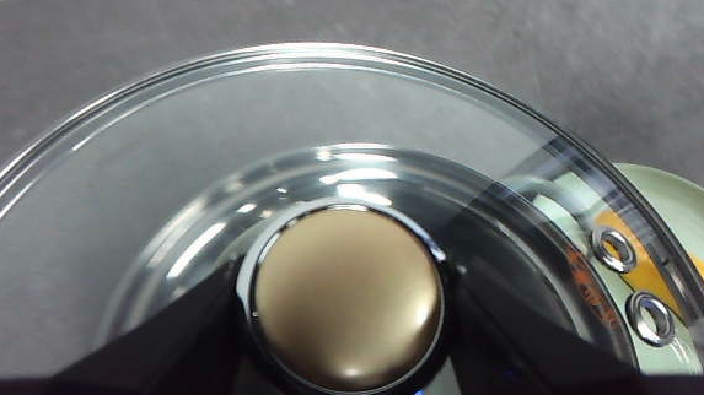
Relative to the round knob, does the lid belong to the background or the foreground of the shot?
A: the foreground
B: the background

B

Scanning the photo from left to right, which object comes up first: the round knob or the lid?
A: the lid
B: the round knob

A

If the picture were mirrored horizontally, on which side of the round knob would the lid show up, right or left?
A: left
B: right

B

With focus locked on the round knob, does the lid sit behind the focus or in front of the focus?
A: behind the focus
B: in front of the focus

A

